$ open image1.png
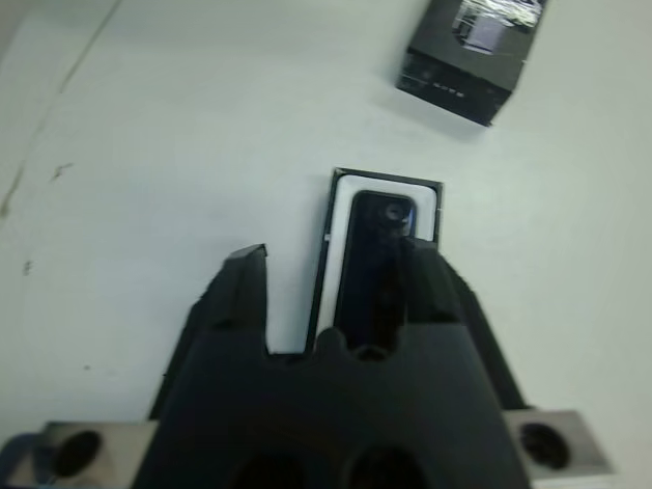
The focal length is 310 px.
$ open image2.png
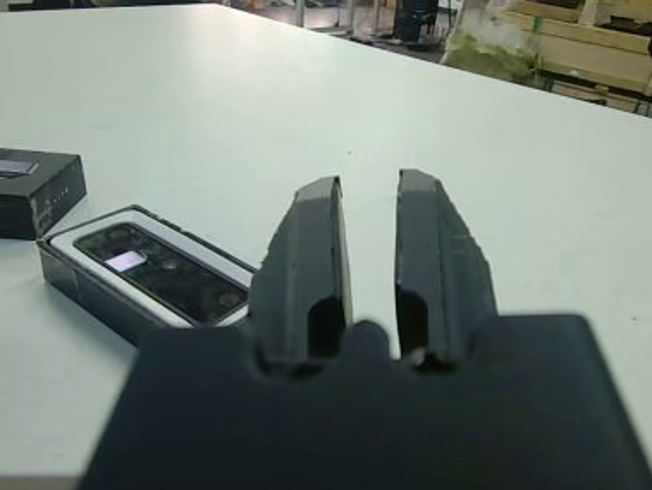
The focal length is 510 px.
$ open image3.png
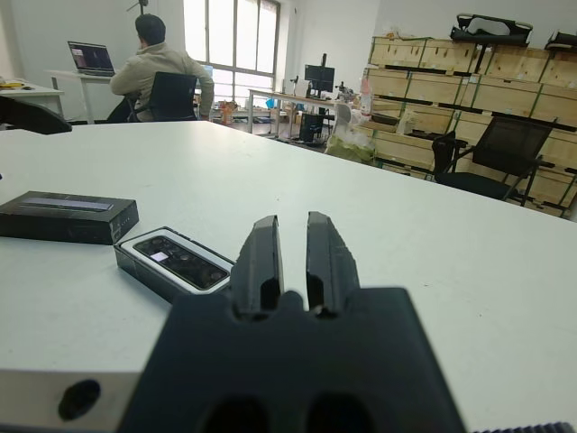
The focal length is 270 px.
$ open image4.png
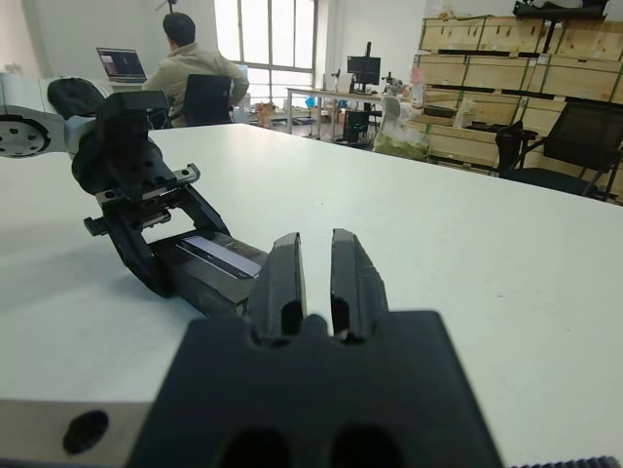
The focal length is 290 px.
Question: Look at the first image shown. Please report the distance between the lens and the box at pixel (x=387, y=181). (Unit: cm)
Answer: 14 centimeters

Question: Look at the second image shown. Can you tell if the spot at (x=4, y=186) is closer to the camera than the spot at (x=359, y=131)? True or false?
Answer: True

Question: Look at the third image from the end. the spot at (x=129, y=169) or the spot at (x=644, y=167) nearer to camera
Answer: The spot at (x=129, y=169)

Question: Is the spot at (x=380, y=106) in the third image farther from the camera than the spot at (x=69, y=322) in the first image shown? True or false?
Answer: True

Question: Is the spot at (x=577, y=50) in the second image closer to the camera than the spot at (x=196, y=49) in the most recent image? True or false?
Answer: False

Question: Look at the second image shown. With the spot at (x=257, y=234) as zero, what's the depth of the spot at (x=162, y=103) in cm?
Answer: 17 centimeters

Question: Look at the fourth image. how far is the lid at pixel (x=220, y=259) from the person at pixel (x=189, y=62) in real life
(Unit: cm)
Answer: 209 centimeters

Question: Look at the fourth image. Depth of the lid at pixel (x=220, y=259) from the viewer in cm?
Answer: 21 centimeters

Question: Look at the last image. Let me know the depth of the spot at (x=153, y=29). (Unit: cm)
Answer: 284 centimeters

